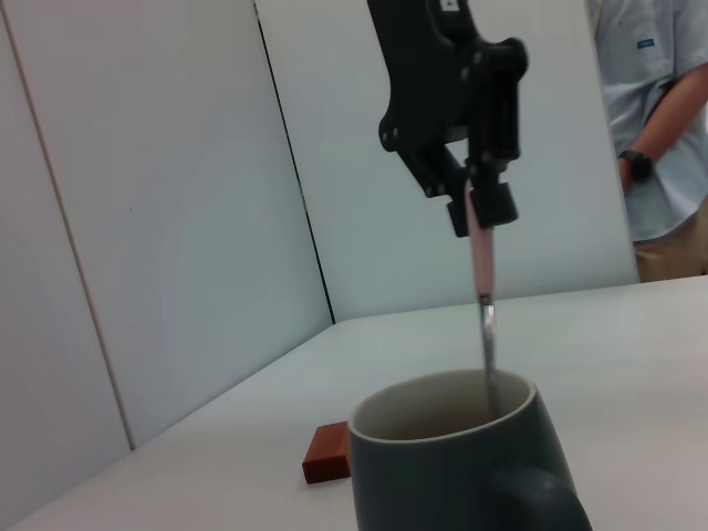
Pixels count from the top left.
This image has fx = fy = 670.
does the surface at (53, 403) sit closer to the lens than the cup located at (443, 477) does no
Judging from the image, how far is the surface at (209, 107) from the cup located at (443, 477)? approximately 63.4 cm
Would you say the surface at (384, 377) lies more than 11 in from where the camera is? yes
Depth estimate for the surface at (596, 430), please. approximately 42.1 cm
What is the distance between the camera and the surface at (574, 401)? approximately 47.5 cm
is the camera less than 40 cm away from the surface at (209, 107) no
